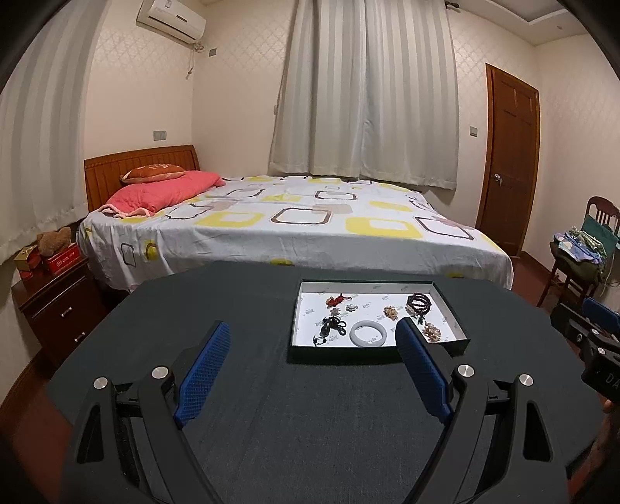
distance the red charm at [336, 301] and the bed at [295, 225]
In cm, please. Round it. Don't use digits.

thirty-seven centimetres

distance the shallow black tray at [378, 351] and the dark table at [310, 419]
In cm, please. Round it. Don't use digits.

fifteen centimetres

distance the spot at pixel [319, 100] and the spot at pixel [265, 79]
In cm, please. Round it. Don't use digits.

sixty centimetres

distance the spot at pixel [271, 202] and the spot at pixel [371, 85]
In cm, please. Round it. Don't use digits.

one hundred forty-two centimetres

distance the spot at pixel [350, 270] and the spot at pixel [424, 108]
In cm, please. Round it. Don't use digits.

one hundred seventy-eight centimetres

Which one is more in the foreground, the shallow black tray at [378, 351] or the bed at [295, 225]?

the shallow black tray

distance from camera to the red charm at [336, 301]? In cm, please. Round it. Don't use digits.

fifty-two centimetres

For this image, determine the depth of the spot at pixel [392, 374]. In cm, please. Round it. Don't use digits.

thirty-four centimetres

